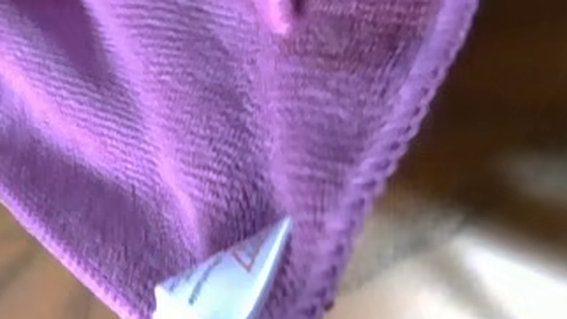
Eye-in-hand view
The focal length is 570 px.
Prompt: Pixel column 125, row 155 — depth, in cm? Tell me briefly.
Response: Roughly 14.9 cm from the viewpoint.

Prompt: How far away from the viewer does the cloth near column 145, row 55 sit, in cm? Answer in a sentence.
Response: The cloth near column 145, row 55 sits about 14.0 cm away.

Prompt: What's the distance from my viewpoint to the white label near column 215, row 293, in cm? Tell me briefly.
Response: 9.7 cm, roughly.

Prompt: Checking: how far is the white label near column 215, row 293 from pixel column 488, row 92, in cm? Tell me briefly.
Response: Roughly 5.9 cm.

